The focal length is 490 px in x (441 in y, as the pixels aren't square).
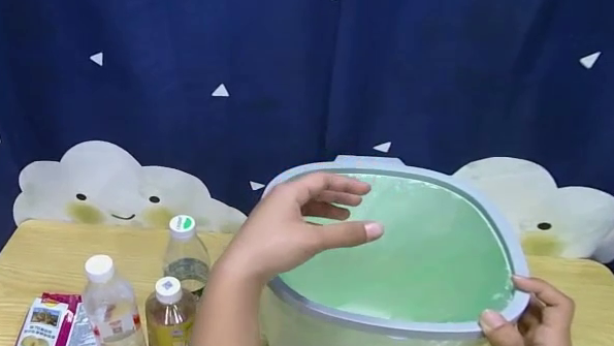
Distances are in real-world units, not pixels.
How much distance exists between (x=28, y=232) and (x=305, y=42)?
0.613 metres

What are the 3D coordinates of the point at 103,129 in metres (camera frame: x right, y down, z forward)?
(-0.310, -0.075, 0.714)

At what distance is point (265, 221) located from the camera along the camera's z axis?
37.0 cm

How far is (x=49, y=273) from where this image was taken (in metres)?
0.766

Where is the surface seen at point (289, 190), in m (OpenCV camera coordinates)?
(-0.014, 0.015, 0.394)

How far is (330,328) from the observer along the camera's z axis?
459mm

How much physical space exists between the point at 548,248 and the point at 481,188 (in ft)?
0.621

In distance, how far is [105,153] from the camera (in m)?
0.747

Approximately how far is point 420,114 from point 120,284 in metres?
0.467

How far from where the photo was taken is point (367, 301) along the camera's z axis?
25.85 inches

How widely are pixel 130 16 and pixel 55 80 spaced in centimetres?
16.7

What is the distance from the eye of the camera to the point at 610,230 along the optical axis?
0.894m

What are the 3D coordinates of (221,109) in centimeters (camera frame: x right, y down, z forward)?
(-12.1, -10.1, 69.6)

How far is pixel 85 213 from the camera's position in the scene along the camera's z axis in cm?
83.7

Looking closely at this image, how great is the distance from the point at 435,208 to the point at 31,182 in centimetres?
64.6

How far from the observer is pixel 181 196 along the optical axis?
0.811 metres

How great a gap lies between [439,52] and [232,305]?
0.461 meters

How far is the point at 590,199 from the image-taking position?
82.8 cm
